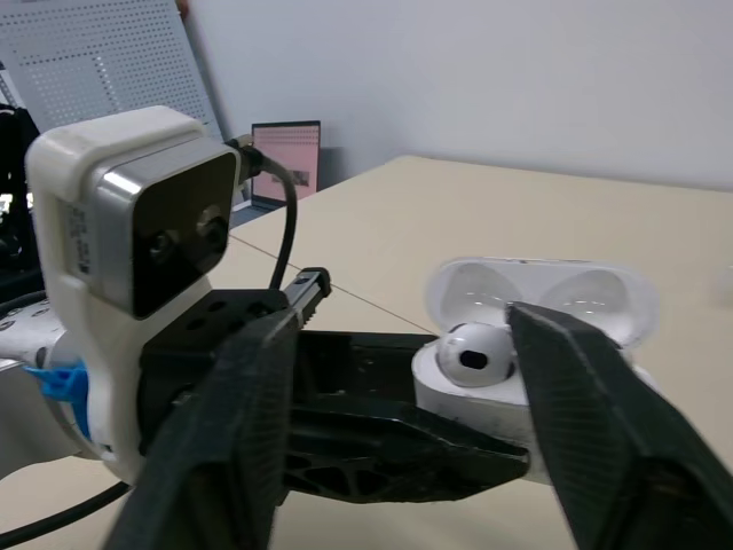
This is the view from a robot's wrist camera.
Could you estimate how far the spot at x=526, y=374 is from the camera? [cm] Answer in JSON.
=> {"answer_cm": 9.2}
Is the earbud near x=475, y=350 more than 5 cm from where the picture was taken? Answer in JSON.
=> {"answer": true}
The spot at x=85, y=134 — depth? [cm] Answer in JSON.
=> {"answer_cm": 9.9}
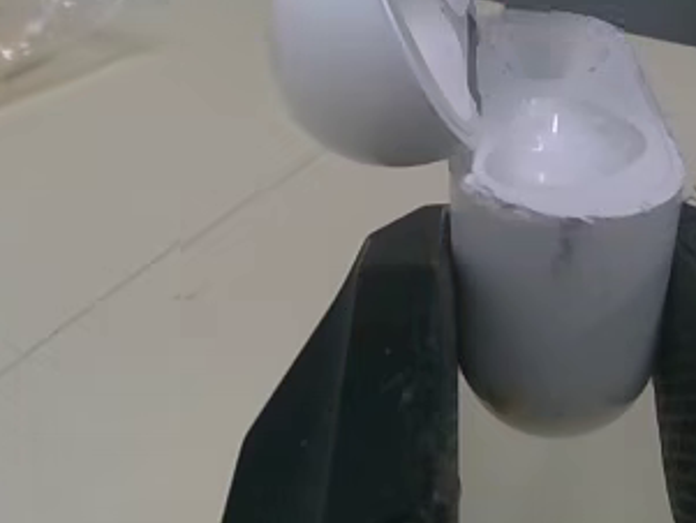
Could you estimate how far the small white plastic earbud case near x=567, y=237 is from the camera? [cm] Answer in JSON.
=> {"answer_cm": 7.1}
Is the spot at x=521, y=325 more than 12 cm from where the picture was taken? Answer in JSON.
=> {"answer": false}
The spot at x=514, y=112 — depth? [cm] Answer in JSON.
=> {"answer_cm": 7.8}
